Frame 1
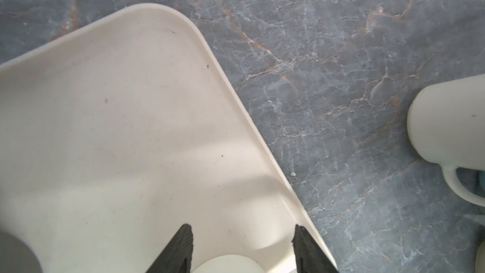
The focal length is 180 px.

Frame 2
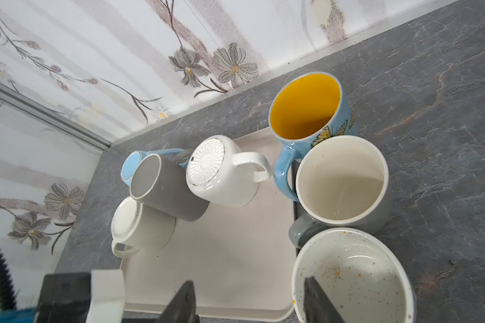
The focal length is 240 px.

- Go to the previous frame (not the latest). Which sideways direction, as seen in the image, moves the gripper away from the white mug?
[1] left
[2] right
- 1
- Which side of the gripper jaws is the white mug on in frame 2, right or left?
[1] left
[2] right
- 1
